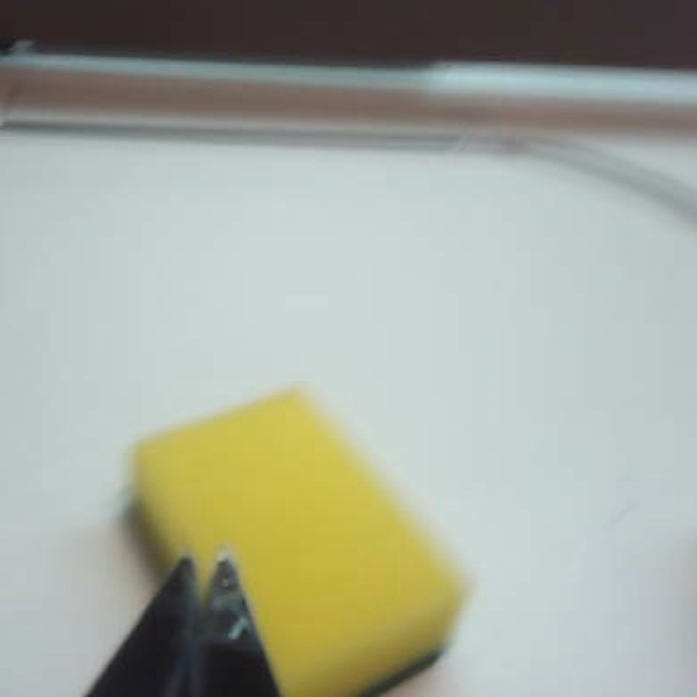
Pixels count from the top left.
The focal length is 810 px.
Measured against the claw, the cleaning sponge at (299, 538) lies right.
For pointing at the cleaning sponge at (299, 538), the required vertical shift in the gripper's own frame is down.
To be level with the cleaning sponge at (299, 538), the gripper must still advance 4.6 in.
